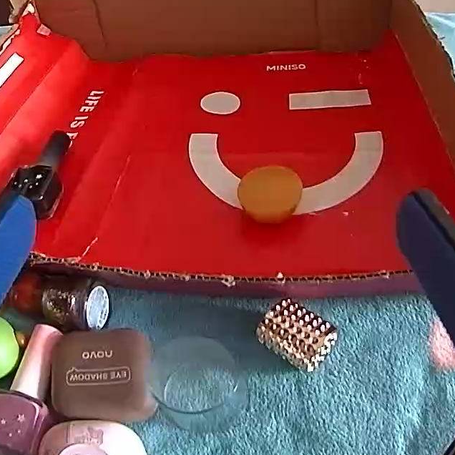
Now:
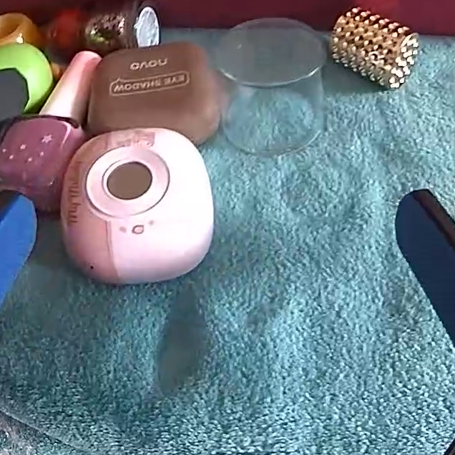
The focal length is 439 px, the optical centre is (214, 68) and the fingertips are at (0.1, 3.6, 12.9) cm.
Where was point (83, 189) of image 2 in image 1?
out of view
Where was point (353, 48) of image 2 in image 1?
[278, 339]
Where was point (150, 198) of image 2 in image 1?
out of view
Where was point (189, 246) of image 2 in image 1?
out of view
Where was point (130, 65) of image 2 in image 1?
[82, 353]
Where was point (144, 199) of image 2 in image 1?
out of view
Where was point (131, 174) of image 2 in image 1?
out of view
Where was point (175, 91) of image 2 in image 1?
[119, 387]
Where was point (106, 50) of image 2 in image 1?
[62, 325]
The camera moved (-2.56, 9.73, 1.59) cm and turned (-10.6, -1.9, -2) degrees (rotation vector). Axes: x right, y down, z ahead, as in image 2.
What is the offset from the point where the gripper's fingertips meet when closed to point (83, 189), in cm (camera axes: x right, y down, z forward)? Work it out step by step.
Match in image 1: out of view, so can't triangulate
Depth ≈ 12.0 cm
Right of the camera ≈ -3.8 cm
Down from the camera ≈ 3.5 cm
From the fingertips = (right, down, depth) - fingertips = (-3.8, 3.5, 12.0) - (0.1, 3.6, 12.9) = (-3.9, -0.1, -0.9) cm
Between the fingers? maybe
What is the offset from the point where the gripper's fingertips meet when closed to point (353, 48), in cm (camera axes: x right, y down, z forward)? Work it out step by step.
Match in image 1: (278, 339)
Lens distortion: too large to triangulate
Depth ≈ 16.7 cm
Right of the camera ≈ 5.5 cm
Down from the camera ≈ -0.8 cm
From the fingertips = (right, down, depth) - fingertips = (5.5, -0.8, 16.7) - (0.1, 3.6, 12.9) = (5.4, -4.4, 3.8) cm
Between the fingers? no
